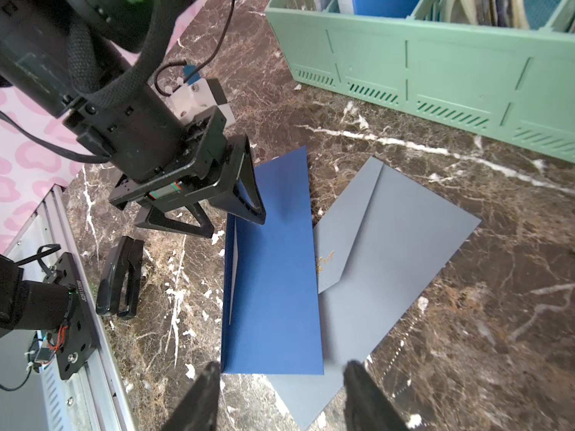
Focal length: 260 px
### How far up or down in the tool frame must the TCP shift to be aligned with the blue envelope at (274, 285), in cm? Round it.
Down: 8 cm

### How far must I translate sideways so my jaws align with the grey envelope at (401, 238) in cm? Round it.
Right: 11 cm

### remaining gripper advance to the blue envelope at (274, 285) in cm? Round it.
15 cm

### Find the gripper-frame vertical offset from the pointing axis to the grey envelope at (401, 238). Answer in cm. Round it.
Down: 2 cm

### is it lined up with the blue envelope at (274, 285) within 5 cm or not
No

